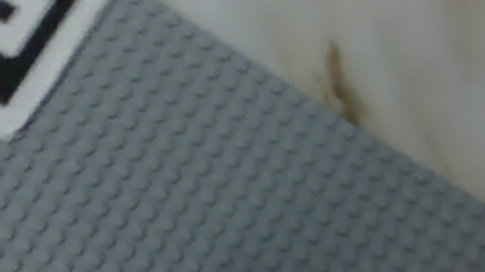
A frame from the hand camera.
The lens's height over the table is 30.2 cm.
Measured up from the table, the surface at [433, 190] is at 0.0 cm.
